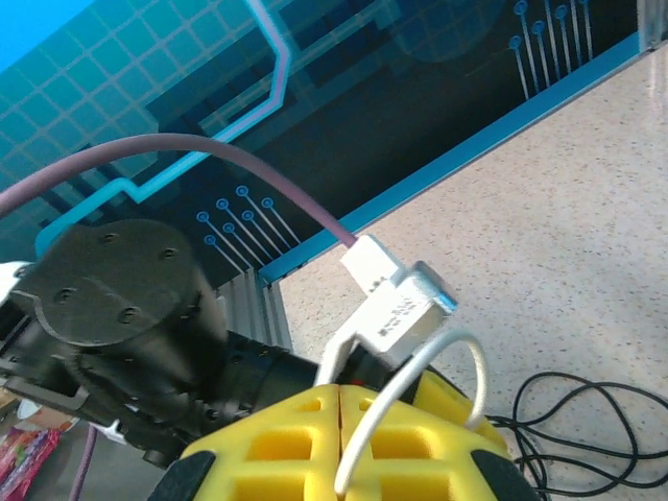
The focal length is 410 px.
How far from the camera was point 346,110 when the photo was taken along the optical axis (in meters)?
0.577

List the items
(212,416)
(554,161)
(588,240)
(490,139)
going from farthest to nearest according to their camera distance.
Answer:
(490,139), (554,161), (588,240), (212,416)

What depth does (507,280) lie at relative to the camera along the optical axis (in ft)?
1.424

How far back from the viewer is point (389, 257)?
19.5cm

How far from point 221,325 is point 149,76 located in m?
0.431

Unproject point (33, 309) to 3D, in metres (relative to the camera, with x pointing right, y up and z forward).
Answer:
(-0.111, -0.020, 0.149)

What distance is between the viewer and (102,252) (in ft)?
0.521

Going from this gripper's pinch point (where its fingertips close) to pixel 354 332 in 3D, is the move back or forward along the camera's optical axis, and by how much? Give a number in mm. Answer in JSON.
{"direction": "forward", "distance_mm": 88}

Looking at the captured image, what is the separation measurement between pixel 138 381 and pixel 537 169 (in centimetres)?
51.7

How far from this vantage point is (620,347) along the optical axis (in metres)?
0.338

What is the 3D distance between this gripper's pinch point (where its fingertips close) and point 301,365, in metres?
0.118

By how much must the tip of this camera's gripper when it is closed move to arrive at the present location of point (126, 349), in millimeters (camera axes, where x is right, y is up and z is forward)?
(-72, 2, 45)

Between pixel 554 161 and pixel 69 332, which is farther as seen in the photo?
pixel 554 161

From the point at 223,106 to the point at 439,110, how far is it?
1.032ft

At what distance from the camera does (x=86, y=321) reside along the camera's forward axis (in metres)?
0.140

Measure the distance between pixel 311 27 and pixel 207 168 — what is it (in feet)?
0.761

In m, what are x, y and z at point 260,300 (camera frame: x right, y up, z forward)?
(-0.116, -0.070, 0.630)

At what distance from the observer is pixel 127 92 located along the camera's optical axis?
497 mm

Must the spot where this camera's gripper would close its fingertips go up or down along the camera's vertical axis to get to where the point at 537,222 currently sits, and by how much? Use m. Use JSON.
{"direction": "up", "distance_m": 0.071}

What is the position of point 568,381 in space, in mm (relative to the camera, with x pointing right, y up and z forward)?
(196, -107, 341)

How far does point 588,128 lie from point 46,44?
2.154 ft

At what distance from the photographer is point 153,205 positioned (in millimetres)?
587

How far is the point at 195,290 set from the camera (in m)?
0.155

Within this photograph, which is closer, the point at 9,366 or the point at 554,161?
the point at 9,366

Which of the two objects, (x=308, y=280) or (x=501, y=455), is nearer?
(x=501, y=455)

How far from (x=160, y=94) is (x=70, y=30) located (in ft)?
0.350

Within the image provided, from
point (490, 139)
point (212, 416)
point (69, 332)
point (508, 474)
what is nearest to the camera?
point (508, 474)
